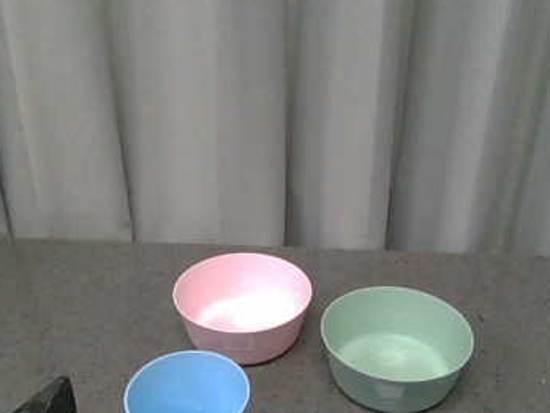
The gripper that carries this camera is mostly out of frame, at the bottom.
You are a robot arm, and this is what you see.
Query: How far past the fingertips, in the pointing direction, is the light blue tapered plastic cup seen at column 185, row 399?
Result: It's 24.5 cm.
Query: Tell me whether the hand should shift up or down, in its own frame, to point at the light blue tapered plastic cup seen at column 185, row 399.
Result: In the gripper frame, pointing straight at the light blue tapered plastic cup seen at column 185, row 399 requires the gripper to move down.
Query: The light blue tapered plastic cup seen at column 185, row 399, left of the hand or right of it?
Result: The light blue tapered plastic cup seen at column 185, row 399? left.
